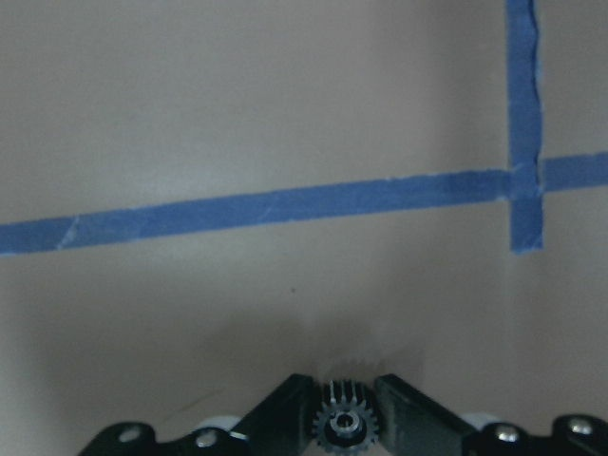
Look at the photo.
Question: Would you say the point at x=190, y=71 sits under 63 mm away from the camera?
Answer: no

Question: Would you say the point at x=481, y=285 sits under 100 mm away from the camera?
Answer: no

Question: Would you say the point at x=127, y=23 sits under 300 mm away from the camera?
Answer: yes

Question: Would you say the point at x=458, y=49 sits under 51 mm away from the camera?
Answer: no

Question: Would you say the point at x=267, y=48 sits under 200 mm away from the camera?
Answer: yes

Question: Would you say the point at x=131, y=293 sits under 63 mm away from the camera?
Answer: no

